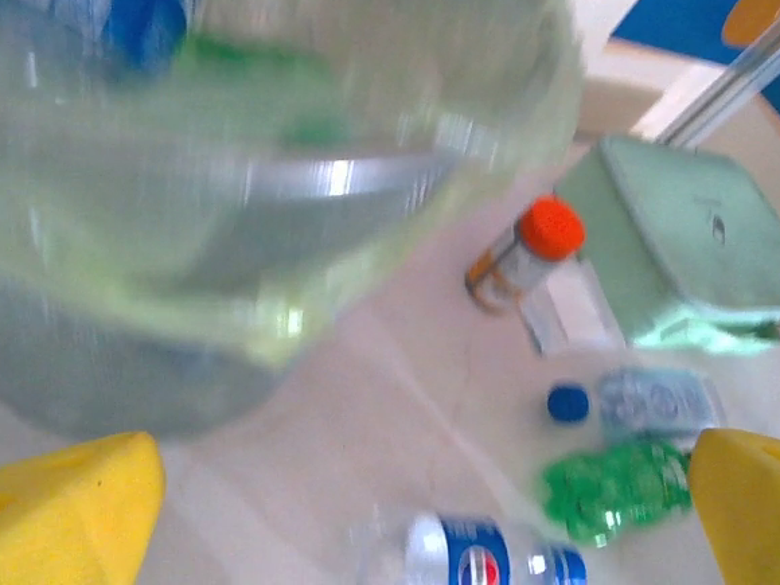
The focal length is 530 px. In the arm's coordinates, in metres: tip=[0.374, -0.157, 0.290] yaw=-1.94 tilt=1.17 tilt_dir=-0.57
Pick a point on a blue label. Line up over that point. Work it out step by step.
Blue label: pixel (479, 561)
Spot straight below the gripper: below the picture
Error right in the picture ≈ 0.130 m
Error up in the picture ≈ 0.024 m
Picture right, in the arm's axes = (cos(yaw), sin(yaw)) = (cos(-1.94), sin(-1.94)) = (-0.361, -0.933)
Picture up, in the arm's axes = (-sin(yaw), cos(yaw)) = (0.933, -0.361)
Move = error right × picture right + error up × picture up = 0.130 × (-0.361, -0.933) + 0.024 × (0.933, -0.361) = (-0.025, -0.130) m
Goal = tip + move = (0.374, -0.157) + (-0.025, -0.130) = (0.349, -0.287) m
Length of the move = √((-0.025)² + (-0.130)²) = 0.132 m
Lined up to begin with (within 0.02 m)? 0.132 ≥ 0.02, so no
